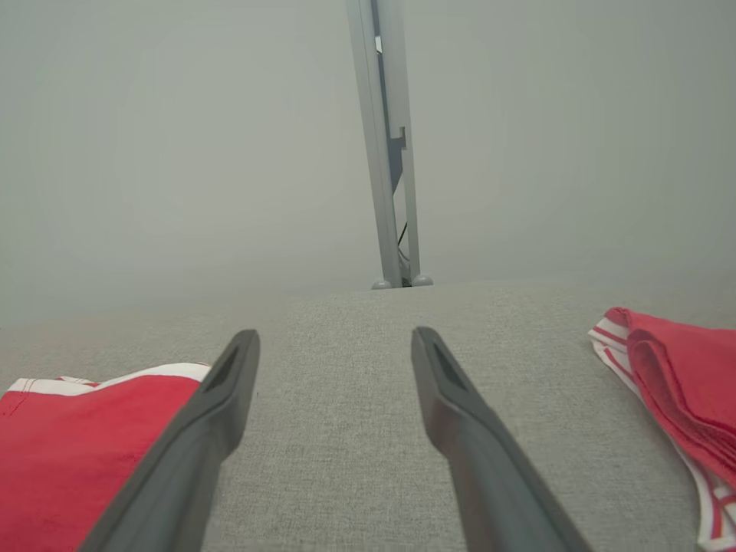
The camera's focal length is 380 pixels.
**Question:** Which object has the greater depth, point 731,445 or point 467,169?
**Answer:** Point 467,169

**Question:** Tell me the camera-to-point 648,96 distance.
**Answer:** 578mm

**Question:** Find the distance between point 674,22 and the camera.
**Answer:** 541mm

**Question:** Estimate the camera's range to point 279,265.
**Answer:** 714mm

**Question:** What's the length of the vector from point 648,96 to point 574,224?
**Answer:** 196mm

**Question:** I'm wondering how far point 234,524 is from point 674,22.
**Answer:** 756mm

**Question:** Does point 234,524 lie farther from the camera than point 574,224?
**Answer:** No

